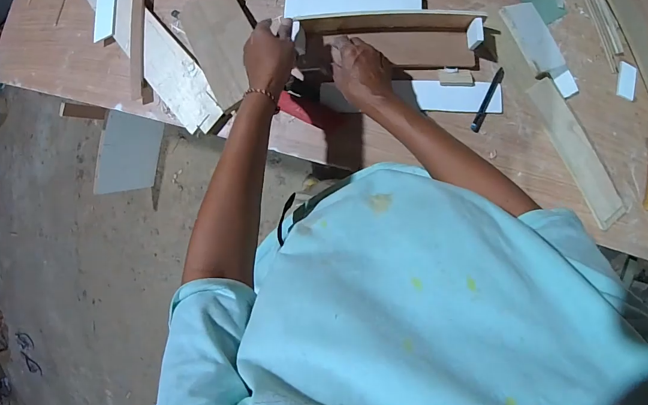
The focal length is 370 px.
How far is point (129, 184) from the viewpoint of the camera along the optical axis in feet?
3.930

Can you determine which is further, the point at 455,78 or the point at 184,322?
the point at 455,78

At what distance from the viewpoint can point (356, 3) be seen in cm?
47.6

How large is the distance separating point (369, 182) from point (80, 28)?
721 mm

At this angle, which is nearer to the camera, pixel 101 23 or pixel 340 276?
pixel 340 276

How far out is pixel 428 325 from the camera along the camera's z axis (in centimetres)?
20.9

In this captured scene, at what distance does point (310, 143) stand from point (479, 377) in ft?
1.361

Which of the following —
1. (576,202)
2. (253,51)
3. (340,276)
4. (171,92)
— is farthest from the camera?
(171,92)

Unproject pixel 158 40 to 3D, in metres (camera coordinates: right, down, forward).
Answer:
(-0.289, -0.270, 0.541)

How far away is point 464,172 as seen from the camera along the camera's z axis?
368 mm

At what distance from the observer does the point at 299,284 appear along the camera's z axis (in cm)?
26.6

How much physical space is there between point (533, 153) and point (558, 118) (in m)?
0.066

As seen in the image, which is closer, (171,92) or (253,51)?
(253,51)

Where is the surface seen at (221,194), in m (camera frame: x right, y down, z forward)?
(-0.098, -0.007, 0.343)

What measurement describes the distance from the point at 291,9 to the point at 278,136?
0.634 ft

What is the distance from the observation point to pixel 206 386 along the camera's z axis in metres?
0.218

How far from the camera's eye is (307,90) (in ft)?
1.694

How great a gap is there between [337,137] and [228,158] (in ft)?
0.676

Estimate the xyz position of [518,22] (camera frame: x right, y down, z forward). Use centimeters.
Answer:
(26.7, -25.7, 42.1)

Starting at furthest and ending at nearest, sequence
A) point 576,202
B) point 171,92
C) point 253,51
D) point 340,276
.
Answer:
point 171,92 > point 576,202 > point 253,51 > point 340,276

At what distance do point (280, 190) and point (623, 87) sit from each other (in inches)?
42.69

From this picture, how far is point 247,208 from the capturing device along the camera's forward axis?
0.359 meters

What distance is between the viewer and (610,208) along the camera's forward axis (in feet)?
1.424
